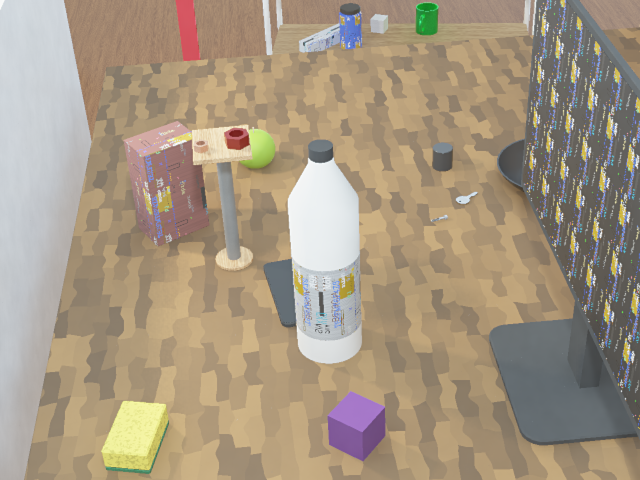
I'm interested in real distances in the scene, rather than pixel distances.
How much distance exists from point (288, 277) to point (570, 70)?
533 millimetres

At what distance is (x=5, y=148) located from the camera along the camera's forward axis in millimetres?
1518

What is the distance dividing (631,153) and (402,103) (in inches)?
38.43

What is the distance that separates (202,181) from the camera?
1603 mm

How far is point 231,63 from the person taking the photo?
2.14 metres

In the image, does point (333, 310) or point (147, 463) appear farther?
point (333, 310)

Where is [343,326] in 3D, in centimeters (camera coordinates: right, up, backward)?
(3.1, -11.3, -134.2)

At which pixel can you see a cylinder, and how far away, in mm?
(442, 157), 1741 mm

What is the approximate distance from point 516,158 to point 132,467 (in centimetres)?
87.0

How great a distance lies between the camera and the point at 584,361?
50.19 inches

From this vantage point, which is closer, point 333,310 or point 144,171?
point 333,310

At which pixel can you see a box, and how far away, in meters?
[166,183], 1.564 meters

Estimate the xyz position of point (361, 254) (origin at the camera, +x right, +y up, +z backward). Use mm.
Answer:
(64, -22, -1572)

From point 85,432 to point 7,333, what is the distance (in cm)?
24.1

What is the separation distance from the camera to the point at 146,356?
1401 millimetres

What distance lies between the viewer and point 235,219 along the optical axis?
4.995 feet

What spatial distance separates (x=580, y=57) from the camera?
1153 millimetres

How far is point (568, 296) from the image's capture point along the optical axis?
146.8cm

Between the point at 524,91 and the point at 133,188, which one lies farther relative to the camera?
the point at 524,91
